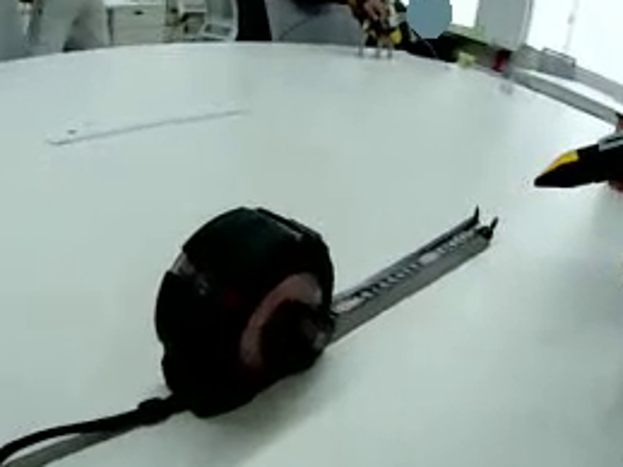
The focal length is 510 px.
How much further from the camera does the surface at (x=503, y=227) appear to be than the surface at (x=212, y=465)? -> 301mm
Report the depth value at the surface at (x=588, y=345). -> 336mm
What's the camera depth reading for the surface at (x=159, y=355)? -> 254mm
Camera distance of the surface at (x=78, y=345)? -> 247mm
what is distance of the surface at (x=609, y=335) to the camera -> 354mm
From this vantage point, how far off is the surface at (x=25, y=63)? -> 943mm
